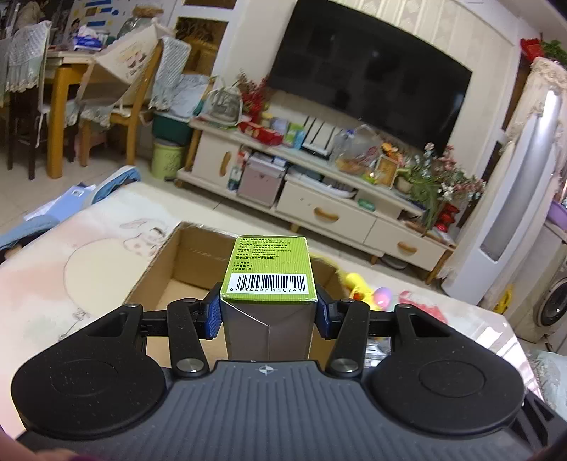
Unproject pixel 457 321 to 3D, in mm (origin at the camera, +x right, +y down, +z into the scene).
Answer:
(431, 221, 465)

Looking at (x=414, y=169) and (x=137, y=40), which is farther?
(x=414, y=169)

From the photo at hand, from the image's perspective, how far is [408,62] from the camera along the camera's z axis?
3.854 feet

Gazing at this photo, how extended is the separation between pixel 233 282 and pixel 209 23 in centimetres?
184.1

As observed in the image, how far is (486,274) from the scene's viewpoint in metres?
1.176

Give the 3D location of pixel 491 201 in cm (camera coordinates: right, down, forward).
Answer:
(129.6, -14.5, 113.3)

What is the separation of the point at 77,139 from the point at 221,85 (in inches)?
40.05

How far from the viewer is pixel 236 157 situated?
136.3 cm

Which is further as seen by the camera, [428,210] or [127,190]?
[428,210]

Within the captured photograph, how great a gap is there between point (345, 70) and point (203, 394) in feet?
5.298

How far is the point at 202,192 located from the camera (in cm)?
153.0

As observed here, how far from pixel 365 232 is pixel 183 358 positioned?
1.427 metres

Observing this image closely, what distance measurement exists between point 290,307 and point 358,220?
1.329 m

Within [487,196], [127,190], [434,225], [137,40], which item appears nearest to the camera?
[127,190]

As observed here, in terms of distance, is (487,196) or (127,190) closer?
(127,190)

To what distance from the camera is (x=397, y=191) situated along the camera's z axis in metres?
1.412

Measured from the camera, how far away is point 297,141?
143.1 centimetres

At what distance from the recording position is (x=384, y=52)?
3.883 feet

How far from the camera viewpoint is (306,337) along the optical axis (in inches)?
4.81

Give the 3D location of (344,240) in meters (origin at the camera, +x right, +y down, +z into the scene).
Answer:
(0.411, 0.082, 1.424)

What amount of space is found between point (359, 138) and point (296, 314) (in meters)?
1.319

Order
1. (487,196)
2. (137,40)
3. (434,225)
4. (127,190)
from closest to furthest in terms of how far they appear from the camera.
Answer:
1. (127,190)
2. (137,40)
3. (487,196)
4. (434,225)

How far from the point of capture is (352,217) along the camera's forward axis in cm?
135.9
